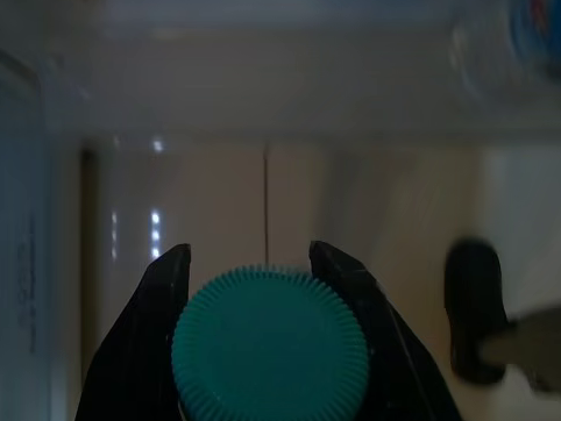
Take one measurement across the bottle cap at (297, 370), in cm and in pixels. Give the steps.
Real size ≈ 2.8 cm
Edges: (174, 370), (368, 370)
Size in pixels = 368 - 174 = 194 px
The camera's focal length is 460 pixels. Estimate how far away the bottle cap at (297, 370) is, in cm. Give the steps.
Depth = focal length · real size / size in pixels = 460 · 2.8 / 194 = 6.6 cm
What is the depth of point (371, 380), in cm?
6.8
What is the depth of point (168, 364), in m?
0.07
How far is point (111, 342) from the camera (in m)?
0.07
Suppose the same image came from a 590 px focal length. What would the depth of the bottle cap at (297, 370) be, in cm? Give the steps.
Depth = focal length · real size / size in pixels = 590 · 2.8 / 194 = 8.5 cm
